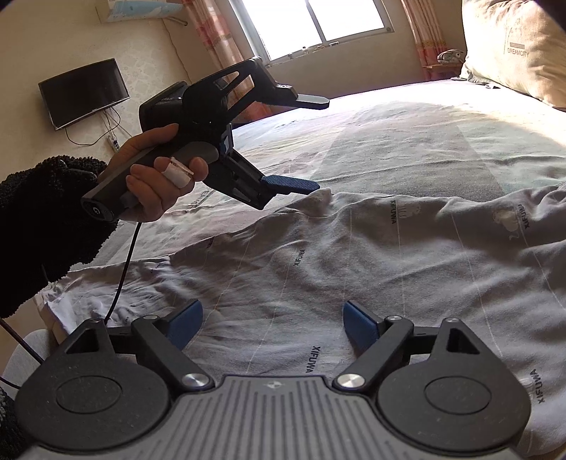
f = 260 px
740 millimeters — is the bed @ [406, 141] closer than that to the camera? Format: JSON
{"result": true}
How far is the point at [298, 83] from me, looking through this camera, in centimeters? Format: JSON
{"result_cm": 228.1}
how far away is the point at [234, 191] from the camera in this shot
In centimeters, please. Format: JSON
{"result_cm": 27.4}
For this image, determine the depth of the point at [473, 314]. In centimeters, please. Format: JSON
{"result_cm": 11.1}
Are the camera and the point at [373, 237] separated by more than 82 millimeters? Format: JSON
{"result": true}
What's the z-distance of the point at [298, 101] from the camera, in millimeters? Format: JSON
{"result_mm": 184}
